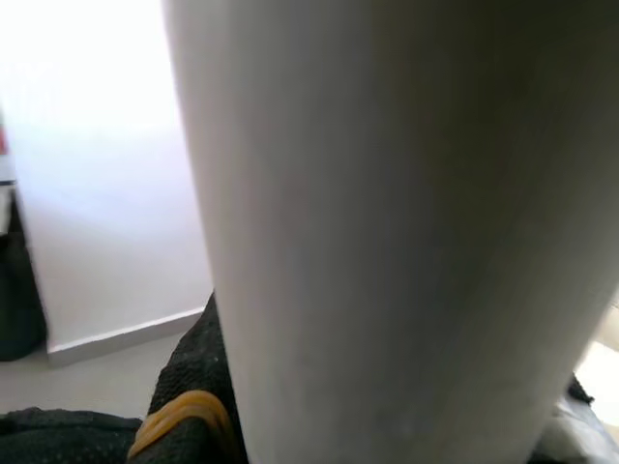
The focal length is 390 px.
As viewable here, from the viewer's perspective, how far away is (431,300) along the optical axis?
0.05m

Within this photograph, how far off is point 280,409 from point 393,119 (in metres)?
0.05

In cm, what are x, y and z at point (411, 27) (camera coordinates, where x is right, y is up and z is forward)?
(1.0, 2.0, 3.9)

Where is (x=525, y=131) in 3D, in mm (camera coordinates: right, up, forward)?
(24, 10, 43)

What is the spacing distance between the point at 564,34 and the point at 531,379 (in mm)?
45

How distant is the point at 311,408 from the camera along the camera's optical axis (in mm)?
59

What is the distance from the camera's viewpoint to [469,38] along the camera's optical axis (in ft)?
0.13

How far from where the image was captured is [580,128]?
0.04 m

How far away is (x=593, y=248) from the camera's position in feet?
0.17

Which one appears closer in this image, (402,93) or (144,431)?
(402,93)

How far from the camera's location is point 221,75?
0.157ft

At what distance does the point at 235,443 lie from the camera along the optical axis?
0.07 m

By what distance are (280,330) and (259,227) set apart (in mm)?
15

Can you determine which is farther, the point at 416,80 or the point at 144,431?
the point at 144,431

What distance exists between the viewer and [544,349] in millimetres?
55

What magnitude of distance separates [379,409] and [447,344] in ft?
0.05

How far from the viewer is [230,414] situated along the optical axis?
0.217 ft

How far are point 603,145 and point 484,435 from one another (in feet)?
0.14

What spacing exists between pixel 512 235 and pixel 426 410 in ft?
0.09

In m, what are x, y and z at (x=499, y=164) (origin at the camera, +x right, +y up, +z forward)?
(0.021, 0.007, 0.043)
